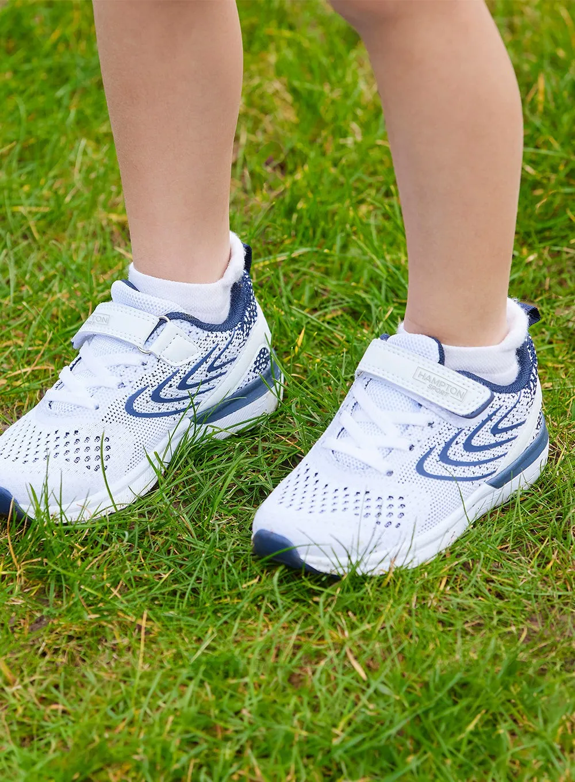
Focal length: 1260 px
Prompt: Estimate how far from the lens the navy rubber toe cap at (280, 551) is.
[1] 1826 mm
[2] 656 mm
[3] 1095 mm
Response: 2

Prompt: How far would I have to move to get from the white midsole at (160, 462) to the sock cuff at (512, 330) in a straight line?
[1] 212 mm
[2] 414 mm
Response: 1

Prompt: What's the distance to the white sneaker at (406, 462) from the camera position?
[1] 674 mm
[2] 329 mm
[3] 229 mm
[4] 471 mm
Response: 1

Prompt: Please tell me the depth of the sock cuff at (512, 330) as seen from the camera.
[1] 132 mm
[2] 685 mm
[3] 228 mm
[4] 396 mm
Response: 2

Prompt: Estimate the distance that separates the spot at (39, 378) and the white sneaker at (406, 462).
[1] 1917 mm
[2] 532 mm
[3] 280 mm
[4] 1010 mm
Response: 3

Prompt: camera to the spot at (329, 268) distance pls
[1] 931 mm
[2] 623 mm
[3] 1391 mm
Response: 1

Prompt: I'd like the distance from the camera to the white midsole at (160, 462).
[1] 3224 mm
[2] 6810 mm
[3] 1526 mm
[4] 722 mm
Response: 4

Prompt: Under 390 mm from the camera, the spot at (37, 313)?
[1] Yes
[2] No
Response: 2

